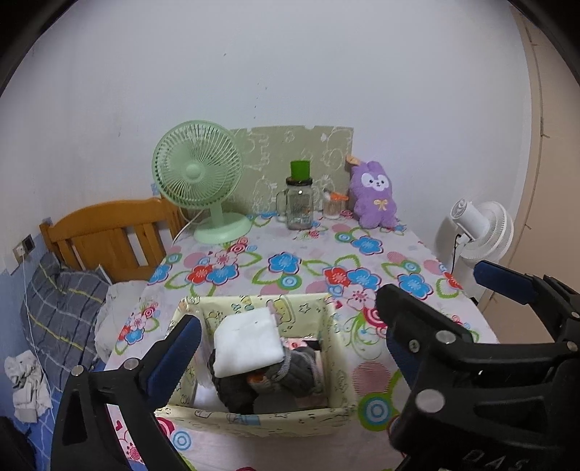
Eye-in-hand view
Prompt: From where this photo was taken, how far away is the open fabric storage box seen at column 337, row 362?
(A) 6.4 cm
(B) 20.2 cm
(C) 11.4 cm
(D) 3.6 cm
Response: B

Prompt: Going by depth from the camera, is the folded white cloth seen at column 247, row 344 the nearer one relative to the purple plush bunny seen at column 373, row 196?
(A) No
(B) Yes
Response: B

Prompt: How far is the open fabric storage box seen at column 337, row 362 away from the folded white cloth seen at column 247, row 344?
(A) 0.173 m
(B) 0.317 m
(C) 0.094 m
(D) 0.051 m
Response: C

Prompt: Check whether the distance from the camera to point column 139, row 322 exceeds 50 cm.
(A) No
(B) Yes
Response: A

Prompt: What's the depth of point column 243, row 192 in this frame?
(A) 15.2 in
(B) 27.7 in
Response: B

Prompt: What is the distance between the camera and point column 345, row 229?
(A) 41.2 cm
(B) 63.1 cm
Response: B

